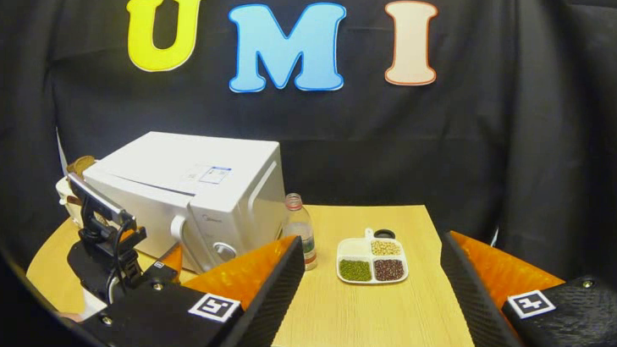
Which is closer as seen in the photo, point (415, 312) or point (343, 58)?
point (415, 312)

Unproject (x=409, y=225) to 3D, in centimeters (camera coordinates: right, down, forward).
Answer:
(26.0, 16.6, 68.2)

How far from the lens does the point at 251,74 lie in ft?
2.457

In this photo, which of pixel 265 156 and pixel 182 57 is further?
pixel 182 57

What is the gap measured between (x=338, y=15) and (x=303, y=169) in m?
0.550

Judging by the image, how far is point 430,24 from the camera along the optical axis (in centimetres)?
63.0

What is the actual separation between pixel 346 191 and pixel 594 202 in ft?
2.517

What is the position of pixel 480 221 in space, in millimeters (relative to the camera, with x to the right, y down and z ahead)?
(624, 234, 862)

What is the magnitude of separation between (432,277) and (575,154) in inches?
20.25

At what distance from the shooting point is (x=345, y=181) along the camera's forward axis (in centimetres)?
88.3

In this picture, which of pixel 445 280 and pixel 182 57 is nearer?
pixel 445 280

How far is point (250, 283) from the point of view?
10.8cm

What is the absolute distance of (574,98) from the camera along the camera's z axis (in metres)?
0.418

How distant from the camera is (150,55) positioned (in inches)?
28.17

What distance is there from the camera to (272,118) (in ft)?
2.653

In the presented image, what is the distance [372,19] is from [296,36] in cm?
23.2

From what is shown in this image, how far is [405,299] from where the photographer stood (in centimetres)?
46.9

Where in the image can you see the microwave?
(190, 188)
